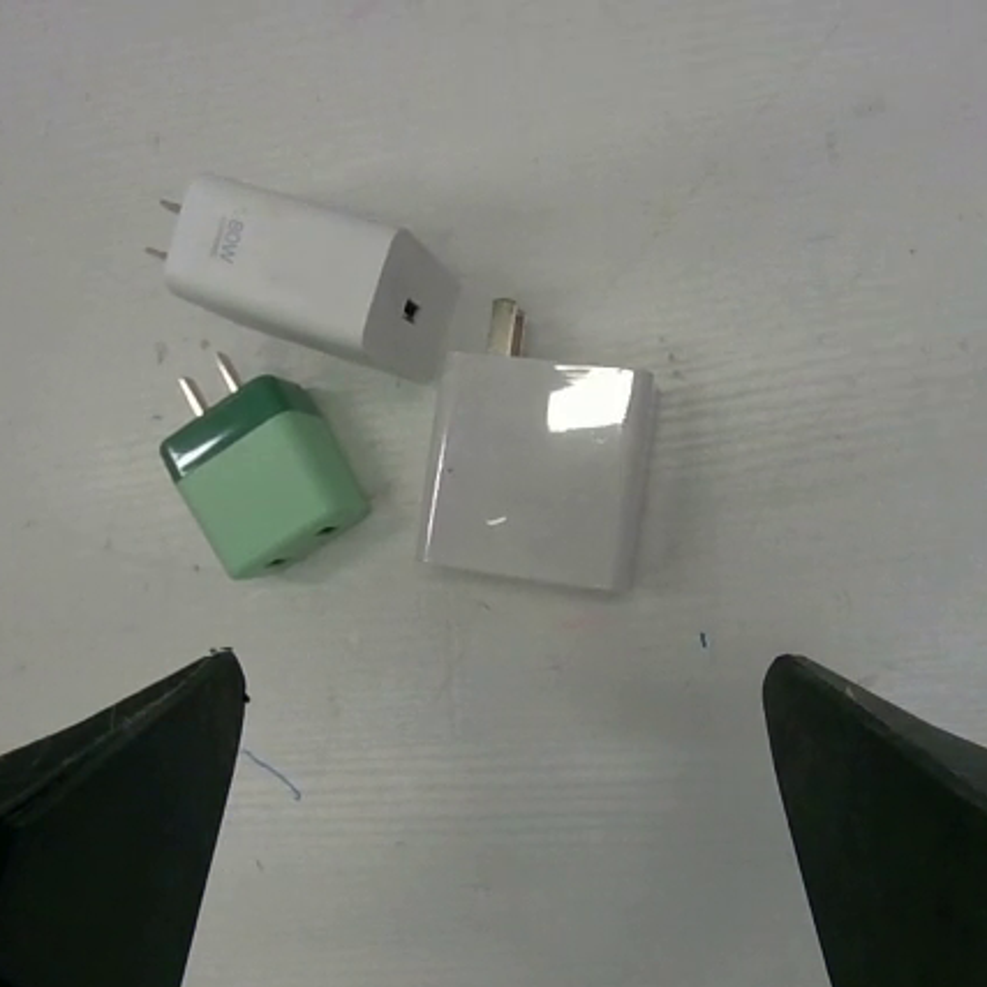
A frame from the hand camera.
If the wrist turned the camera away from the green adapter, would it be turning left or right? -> right
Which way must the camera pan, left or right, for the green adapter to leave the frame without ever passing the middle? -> right
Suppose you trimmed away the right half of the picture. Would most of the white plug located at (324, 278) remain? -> yes
